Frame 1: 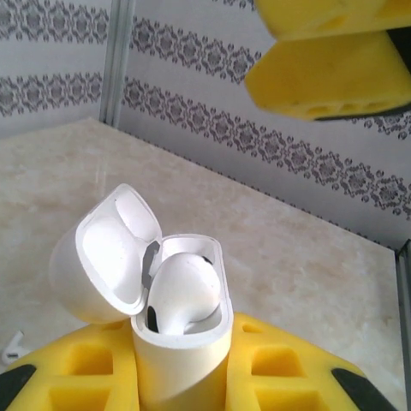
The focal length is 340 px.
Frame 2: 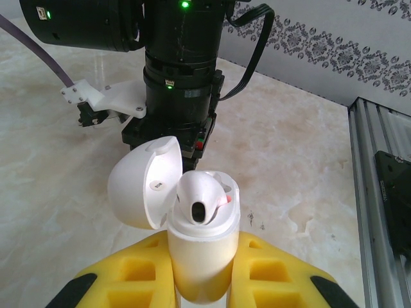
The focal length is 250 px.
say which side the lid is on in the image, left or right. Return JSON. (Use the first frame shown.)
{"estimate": "left"}

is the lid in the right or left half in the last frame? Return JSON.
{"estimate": "left"}

